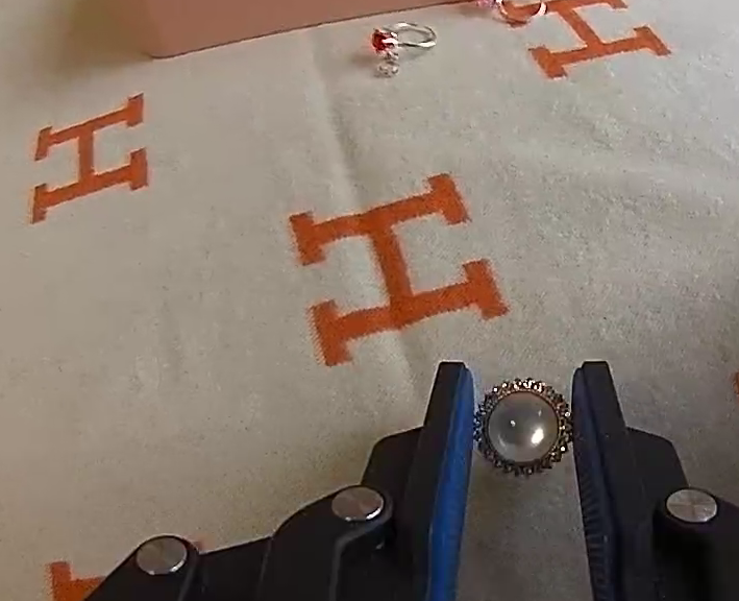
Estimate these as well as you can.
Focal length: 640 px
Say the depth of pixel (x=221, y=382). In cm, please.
15.3
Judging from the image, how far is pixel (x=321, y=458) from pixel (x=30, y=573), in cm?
8.6
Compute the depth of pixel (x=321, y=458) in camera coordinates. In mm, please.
141
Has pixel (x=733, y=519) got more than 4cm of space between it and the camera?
Yes
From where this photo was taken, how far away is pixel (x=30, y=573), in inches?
5.4
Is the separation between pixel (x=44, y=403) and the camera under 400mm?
Yes
